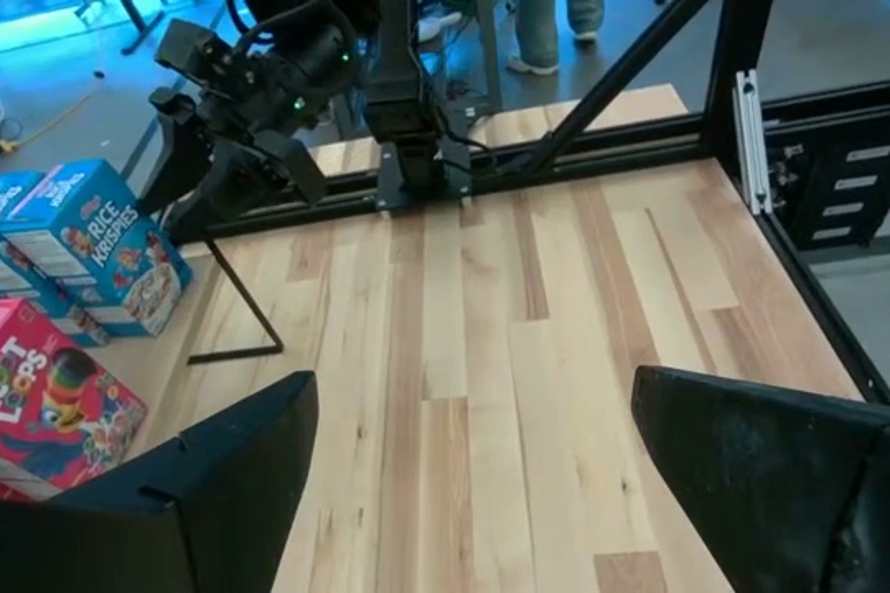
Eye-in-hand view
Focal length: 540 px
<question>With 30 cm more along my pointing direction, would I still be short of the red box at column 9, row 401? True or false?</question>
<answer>False</answer>
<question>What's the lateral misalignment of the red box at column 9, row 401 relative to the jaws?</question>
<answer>23.3 cm left, roughly.</answer>
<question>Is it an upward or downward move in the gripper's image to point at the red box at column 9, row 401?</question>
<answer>Down, in its own frame.</answer>
